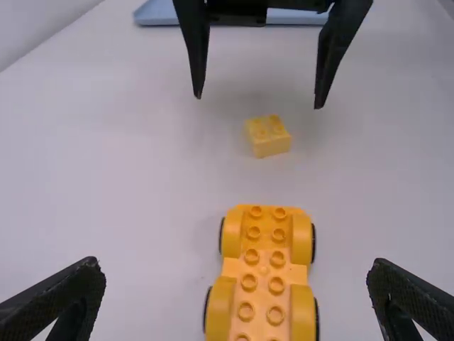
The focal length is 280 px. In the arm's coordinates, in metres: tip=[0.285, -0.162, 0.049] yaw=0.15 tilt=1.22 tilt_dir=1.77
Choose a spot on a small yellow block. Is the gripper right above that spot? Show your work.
Small yellow block: pixel (272, 148)
Spot straight below the gripper: (253, 329)
Offset right in the picture ≈ 0.023 m
Offset up in the picture ≈ 0.148 m
Picture right, in the arm's axes = (cos(yaw), sin(yaw)) = (cos(0.15), sin(0.15)) = (0.989, 0.149)
Picture up, in the arm's axes = (-sin(yaw), cos(yaw)) = (-0.149, 0.989)
Move = offset right × picture right + offset up × picture up = 0.023 × (0.989, 0.149) + 0.148 × (-0.149, 0.989) = (0.001, 0.150) m
New position = tip + move = (0.285, -0.162) + (0.001, 0.150) = (0.286, -0.012) m
Distance to move = √(0.001² + 0.150²) = 0.150 m
Lined up (within 0.02 m)? 0.150 ≥ 0.02, so no
